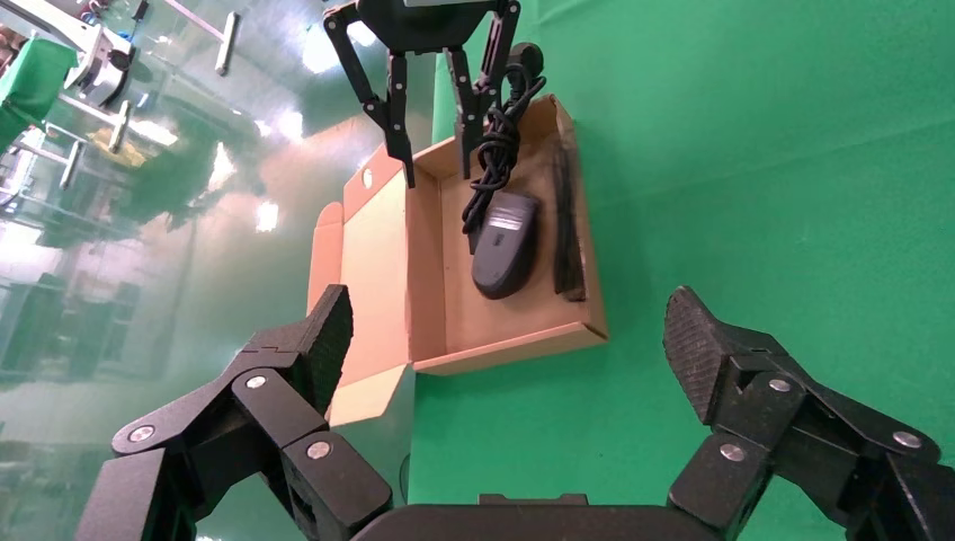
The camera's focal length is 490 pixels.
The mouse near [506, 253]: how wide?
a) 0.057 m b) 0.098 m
a
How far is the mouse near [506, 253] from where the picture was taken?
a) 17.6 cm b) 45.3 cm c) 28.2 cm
b
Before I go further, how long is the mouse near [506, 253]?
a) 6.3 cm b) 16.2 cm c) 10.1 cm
c
